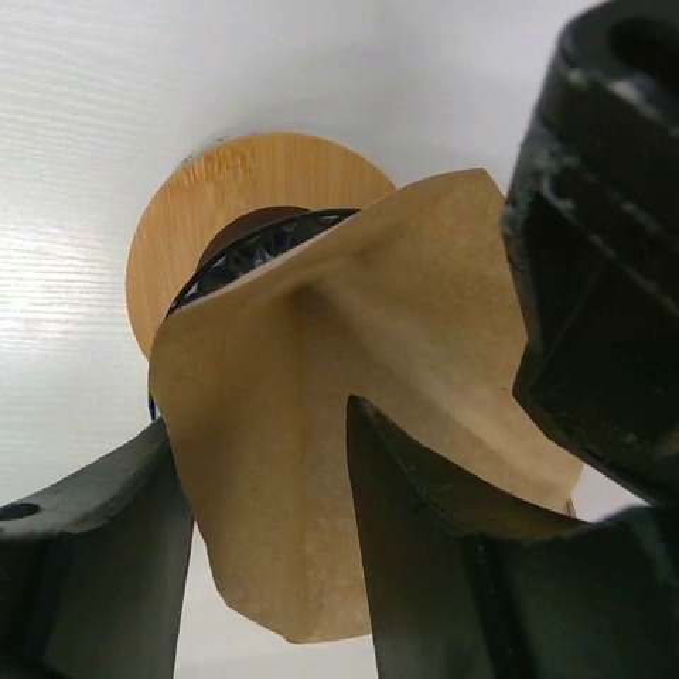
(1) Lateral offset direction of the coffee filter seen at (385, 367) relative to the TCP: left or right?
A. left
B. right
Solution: B
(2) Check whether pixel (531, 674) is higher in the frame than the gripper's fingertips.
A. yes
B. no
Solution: B
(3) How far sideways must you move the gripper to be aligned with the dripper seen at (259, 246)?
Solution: Left 0.2 centimeters
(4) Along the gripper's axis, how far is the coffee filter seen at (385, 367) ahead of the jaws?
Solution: 1.6 centimeters
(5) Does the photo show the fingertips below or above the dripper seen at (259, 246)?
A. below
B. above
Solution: A
